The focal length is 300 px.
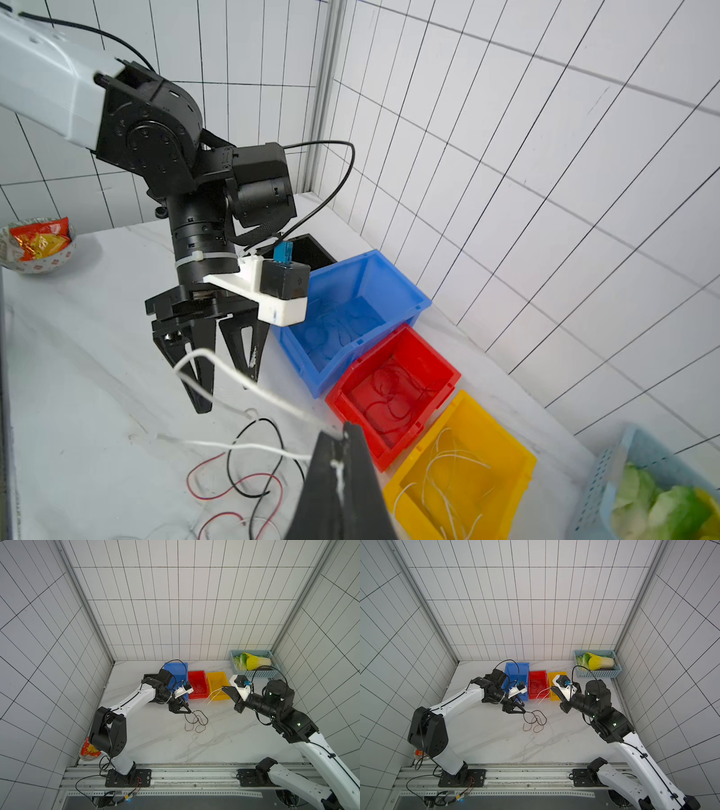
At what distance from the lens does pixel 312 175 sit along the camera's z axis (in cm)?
96.2

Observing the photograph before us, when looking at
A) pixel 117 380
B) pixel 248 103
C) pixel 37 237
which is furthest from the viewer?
pixel 248 103

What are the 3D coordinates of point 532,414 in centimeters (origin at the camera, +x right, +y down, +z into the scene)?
(30.8, 24.1, 56.5)

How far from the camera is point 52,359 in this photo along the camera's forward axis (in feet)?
1.340

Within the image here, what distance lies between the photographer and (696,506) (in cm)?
41.8

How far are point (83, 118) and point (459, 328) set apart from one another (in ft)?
2.302

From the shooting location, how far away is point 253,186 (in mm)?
263

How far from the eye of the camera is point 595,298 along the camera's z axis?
0.509 m

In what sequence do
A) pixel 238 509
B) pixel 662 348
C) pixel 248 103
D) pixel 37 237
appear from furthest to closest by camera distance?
1. pixel 248 103
2. pixel 37 237
3. pixel 662 348
4. pixel 238 509

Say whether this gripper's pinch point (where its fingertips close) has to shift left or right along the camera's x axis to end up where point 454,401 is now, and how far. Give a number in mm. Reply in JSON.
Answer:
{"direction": "right", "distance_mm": 142}

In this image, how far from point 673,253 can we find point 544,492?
0.362 metres

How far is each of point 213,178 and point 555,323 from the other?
587 mm

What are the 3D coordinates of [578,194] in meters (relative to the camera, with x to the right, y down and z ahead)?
(0.334, -0.108, 0.491)

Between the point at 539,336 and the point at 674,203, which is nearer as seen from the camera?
the point at 674,203

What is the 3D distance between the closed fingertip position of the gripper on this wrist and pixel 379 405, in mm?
433

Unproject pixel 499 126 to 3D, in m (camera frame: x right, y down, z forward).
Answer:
(0.242, -0.232, 0.545)

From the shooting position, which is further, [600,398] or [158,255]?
[158,255]

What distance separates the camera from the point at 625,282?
476 millimetres

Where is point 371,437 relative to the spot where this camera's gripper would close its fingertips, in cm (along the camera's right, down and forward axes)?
(2.0, 16.5, 32.5)

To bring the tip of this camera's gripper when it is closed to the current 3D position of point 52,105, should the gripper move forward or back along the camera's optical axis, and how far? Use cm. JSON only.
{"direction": "forward", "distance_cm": 9.0}

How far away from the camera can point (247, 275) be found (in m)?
0.264

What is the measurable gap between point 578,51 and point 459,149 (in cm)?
20.6

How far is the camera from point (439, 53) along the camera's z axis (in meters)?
0.585

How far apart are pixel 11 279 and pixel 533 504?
900 mm

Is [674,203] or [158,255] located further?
[158,255]

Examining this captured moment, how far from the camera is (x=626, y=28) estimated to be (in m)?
0.406

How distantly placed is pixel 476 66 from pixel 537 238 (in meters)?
0.300
